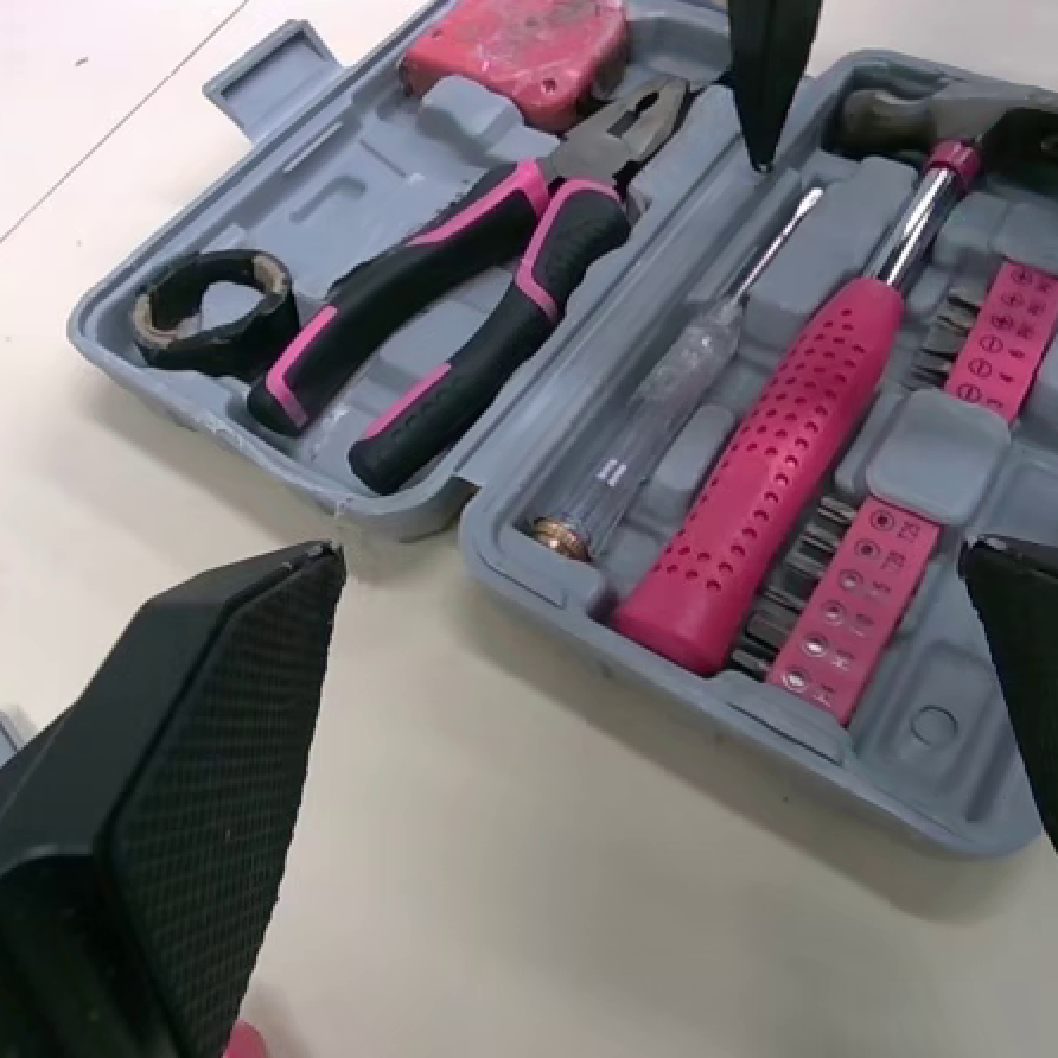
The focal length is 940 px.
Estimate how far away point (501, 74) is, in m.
0.28
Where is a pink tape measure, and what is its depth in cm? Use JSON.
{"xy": [515, 27], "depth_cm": 29.1}
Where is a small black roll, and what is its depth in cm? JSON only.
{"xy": [207, 311], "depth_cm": 25.1}
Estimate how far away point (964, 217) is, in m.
0.24
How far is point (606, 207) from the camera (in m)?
0.24
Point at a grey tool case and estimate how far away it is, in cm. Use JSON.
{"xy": [976, 746], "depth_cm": 17.5}
